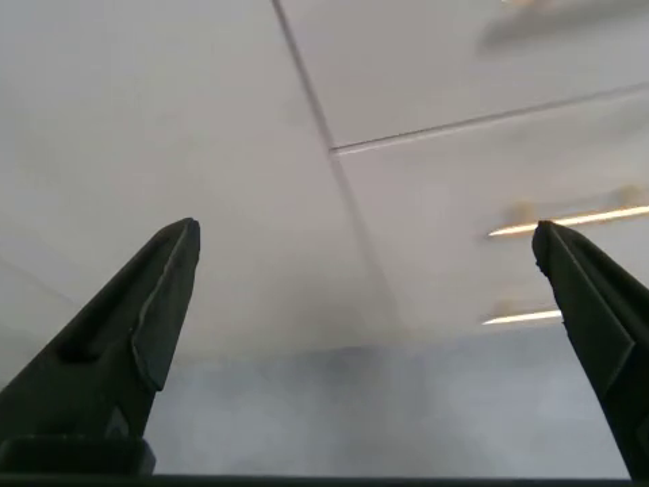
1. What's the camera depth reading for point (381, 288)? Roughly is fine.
approximately 56 cm
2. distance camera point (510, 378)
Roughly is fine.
approximately 70 cm
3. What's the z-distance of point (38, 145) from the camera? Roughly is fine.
approximately 35 cm
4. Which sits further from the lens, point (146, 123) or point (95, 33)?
point (146, 123)
